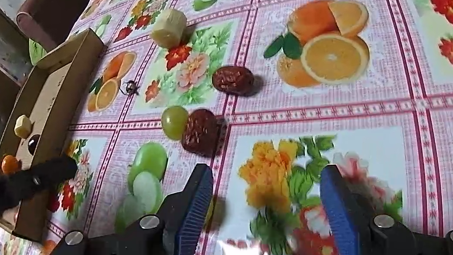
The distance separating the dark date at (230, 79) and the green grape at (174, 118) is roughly 0.05 meters.
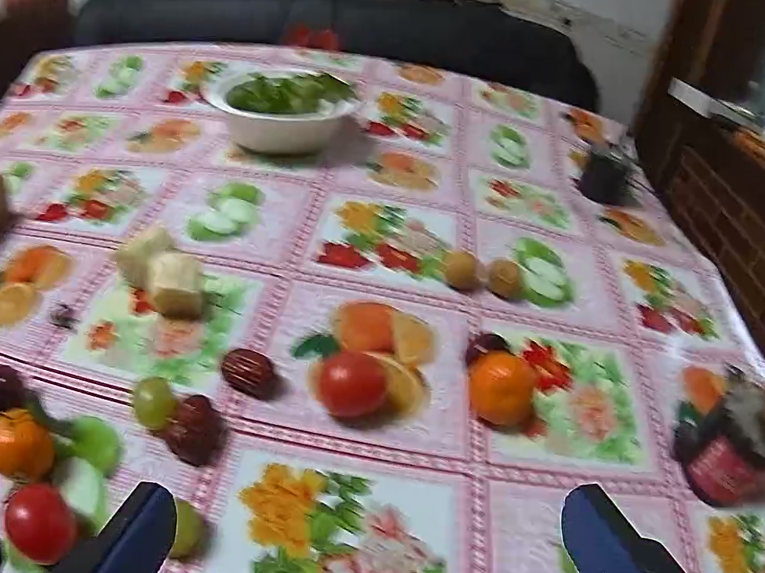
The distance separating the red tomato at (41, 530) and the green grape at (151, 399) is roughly 0.08 meters.
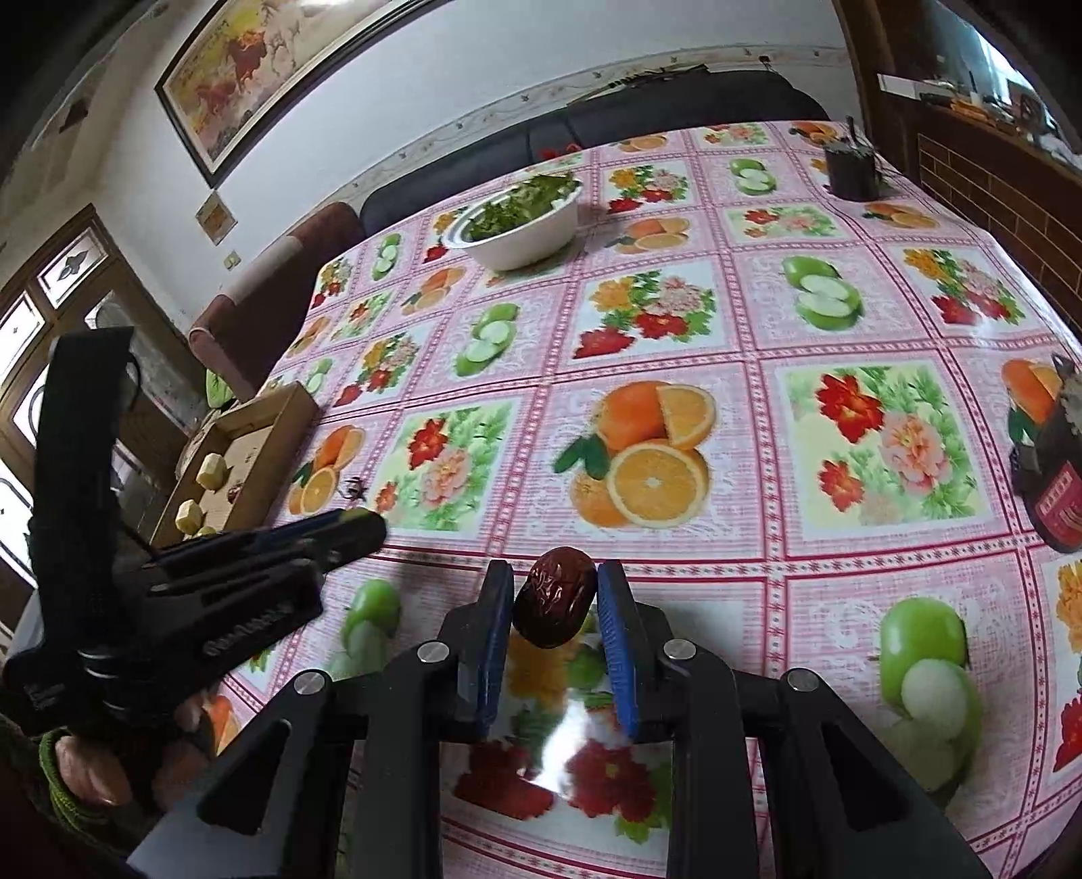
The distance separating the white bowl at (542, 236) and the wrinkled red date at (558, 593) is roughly 0.32 meters.
